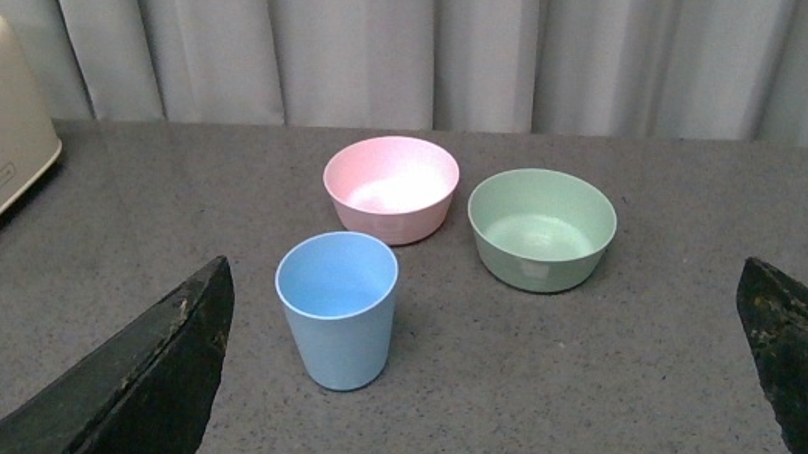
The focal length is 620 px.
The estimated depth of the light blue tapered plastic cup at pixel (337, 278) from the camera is 0.429 meters.
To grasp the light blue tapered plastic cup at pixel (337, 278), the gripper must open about 0.065 meters.
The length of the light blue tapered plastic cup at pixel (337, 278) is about 0.101 meters.
